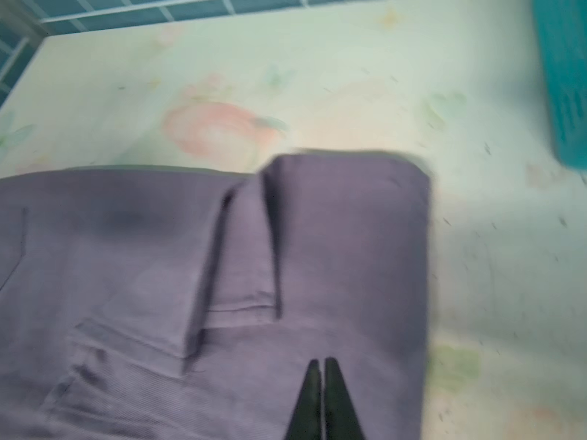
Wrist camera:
How far away from the viewer does pixel (438, 185) sit (inches)?
Looks like 8.2 inches.

How far away from the viewer does pixel (552, 376) sit (inches)?
Looks like 5.6 inches.

How far away from the viewer does pixel (57, 91) sit (inches)?
Looks like 18.4 inches.

How far away from the viewer does pixel (134, 135) sit (inches)?
Looks like 14.3 inches.

How far away from the viewer does pixel (541, 193) sit (inches)?
Looks like 7.1 inches.

How far away from the viewer does pixel (505, 361) sit (inches)?
Looks like 6.1 inches.

